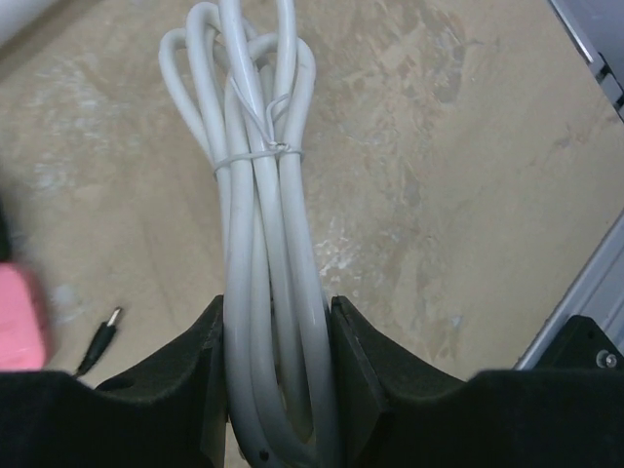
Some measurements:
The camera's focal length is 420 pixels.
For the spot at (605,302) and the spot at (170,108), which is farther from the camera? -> the spot at (605,302)
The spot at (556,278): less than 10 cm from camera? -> no
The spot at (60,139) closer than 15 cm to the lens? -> no
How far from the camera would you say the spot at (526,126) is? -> about 29.6 cm
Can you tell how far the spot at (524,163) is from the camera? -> about 29.6 cm
